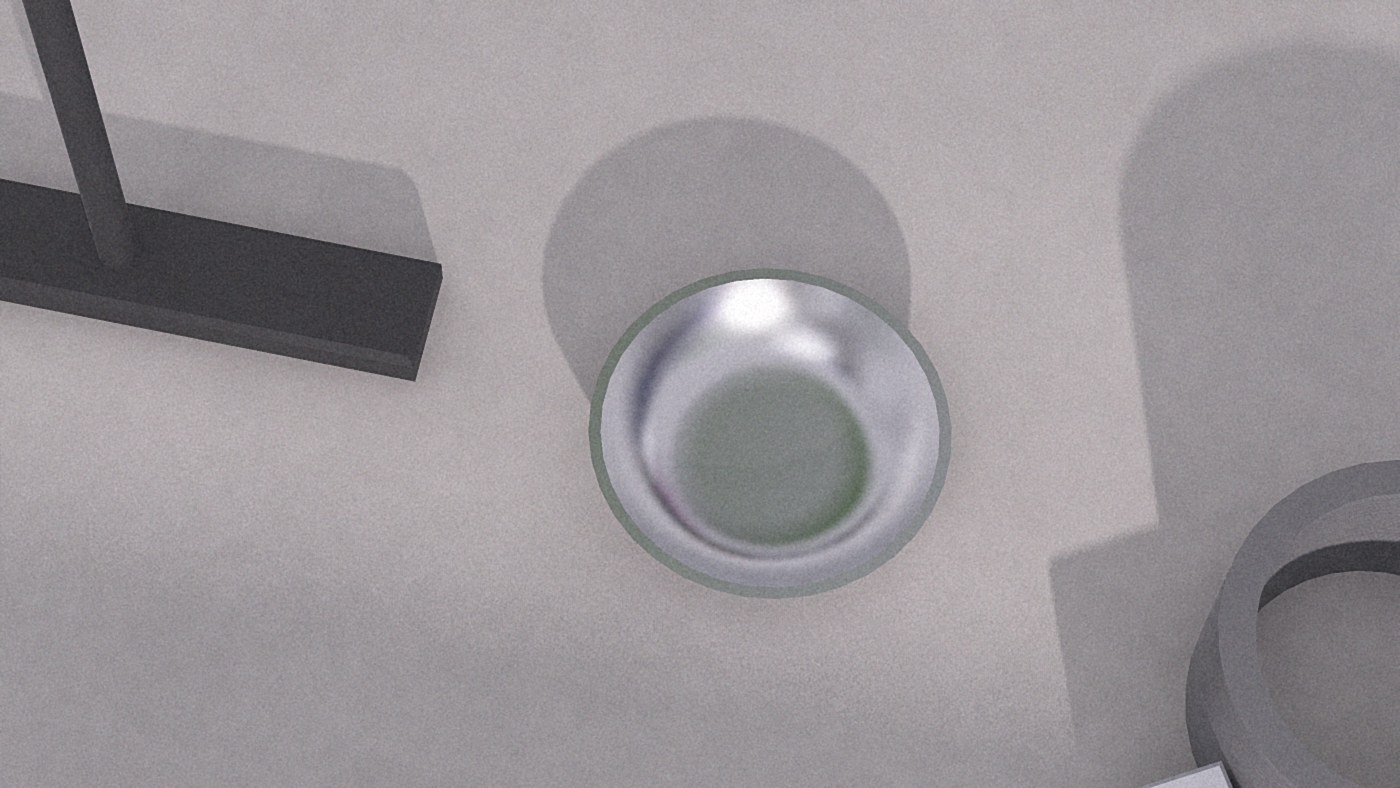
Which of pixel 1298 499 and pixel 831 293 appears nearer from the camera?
pixel 1298 499

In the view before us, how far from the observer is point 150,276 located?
827 mm

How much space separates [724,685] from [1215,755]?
11.9 centimetres

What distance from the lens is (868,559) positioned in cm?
79.3

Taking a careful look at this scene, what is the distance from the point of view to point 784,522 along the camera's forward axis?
2.663 feet

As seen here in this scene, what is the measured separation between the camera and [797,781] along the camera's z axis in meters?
0.787

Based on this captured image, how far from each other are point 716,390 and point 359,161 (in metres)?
0.114

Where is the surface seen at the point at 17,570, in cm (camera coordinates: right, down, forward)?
(-16.7, 4.3, 80.5)

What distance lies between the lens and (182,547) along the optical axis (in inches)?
31.85

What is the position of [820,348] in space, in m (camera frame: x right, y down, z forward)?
(0.030, -0.011, 0.829)

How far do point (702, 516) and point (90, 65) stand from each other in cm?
20.7

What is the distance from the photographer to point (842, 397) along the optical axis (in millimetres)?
826

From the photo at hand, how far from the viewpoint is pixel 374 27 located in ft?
2.867

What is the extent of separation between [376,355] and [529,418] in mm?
41

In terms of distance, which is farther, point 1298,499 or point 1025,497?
point 1025,497

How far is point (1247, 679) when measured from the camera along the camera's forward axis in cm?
75.0

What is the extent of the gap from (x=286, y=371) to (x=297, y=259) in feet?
0.093

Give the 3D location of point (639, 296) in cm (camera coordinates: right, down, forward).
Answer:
(-1.5, -2.5, 84.2)

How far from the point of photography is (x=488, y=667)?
0.798 meters

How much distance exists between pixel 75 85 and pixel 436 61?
0.471 ft

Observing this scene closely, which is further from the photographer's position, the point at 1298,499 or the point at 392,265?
the point at 392,265
